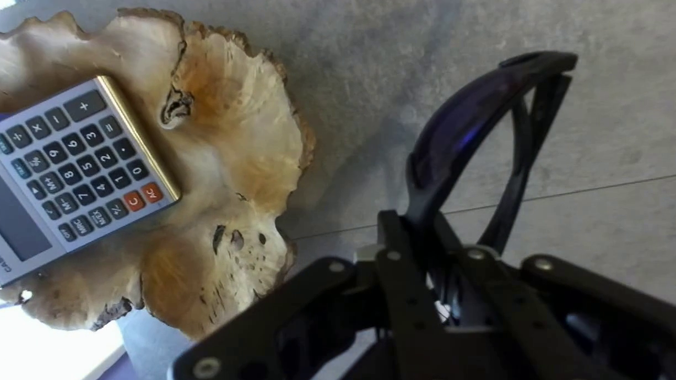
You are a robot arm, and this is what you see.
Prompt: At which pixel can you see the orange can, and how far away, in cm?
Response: Orange can not found.

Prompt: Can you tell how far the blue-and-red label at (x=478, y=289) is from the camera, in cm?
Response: No blue-and-red label visible.

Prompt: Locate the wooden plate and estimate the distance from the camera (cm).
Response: (x=247, y=132), 25.6 centimeters

